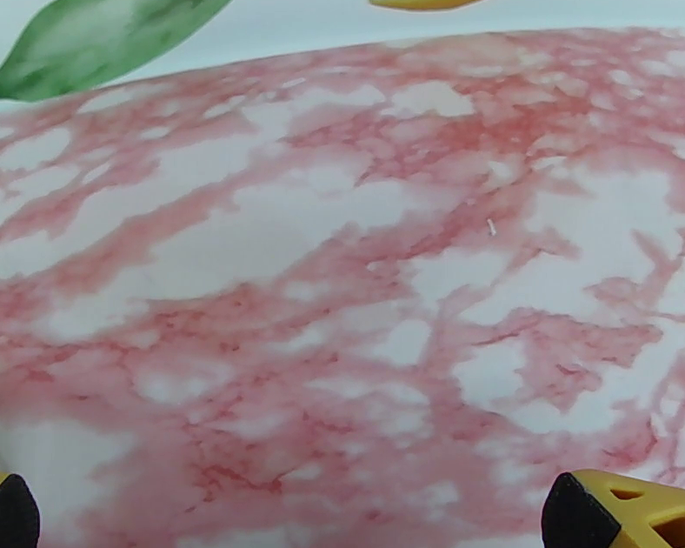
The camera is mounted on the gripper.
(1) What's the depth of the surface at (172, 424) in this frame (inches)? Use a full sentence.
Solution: In camera coordinates, the surface at (172, 424) has a depth of 7.9 inches.
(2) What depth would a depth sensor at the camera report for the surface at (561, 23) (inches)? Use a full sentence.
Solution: The distance from the camera to the surface at (561, 23) is 15.9 inches.
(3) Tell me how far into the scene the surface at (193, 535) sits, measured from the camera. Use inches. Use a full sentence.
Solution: The range from the camera to the surface at (193, 535) is 6.8 inches.
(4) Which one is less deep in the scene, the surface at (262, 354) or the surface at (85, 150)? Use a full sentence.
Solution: Comparing how far the surface at (262, 354) and the surface at (85, 150) are from the camera, the nearer is the surface at (262, 354).
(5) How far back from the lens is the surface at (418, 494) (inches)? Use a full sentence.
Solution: The distance from the camera to the surface at (418, 494) comes out to 7.1 inches.
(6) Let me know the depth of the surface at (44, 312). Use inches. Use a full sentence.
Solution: Looking through the camera, the surface at (44, 312) is about 9.3 inches away.
